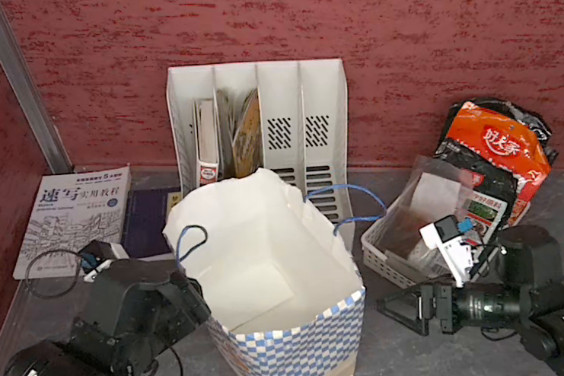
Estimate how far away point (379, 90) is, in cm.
110.5
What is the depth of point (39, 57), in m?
1.05
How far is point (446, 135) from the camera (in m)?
1.06
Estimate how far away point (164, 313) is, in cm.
61.9
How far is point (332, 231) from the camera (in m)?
0.77
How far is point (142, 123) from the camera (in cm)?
117.7
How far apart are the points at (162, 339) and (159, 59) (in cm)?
64.5
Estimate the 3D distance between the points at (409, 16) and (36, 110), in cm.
75.5
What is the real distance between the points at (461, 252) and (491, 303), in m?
0.08
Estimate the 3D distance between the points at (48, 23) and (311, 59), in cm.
48.2
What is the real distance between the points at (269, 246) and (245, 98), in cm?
27.9
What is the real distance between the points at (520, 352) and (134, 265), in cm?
71.6
